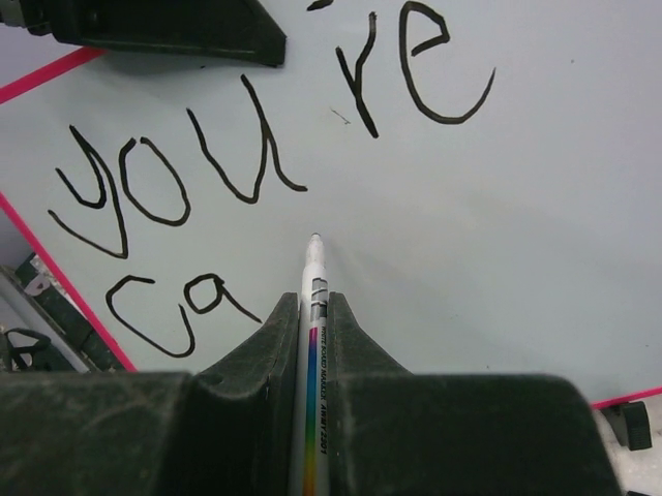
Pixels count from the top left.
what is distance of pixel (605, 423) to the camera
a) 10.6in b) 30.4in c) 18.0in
a

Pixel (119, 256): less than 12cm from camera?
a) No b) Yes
a

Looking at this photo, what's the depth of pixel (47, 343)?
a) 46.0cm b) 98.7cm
a

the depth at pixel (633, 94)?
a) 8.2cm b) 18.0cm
b

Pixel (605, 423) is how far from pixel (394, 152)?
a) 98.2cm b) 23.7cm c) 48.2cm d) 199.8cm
b

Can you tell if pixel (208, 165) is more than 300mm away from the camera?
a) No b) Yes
a

